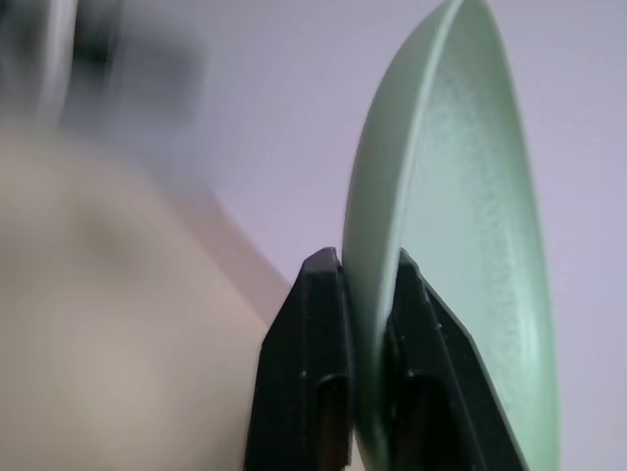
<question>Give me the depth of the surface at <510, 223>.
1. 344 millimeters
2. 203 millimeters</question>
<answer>2</answer>
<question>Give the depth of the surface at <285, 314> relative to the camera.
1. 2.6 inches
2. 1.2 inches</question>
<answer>1</answer>
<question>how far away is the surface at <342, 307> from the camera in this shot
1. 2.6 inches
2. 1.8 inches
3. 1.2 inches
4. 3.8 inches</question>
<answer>1</answer>
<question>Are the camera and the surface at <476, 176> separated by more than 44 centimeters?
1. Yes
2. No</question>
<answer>2</answer>
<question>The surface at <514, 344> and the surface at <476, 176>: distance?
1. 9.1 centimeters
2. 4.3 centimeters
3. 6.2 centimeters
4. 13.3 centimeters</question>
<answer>1</answer>
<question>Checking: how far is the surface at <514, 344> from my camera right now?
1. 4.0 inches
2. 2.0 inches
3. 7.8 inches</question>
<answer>3</answer>
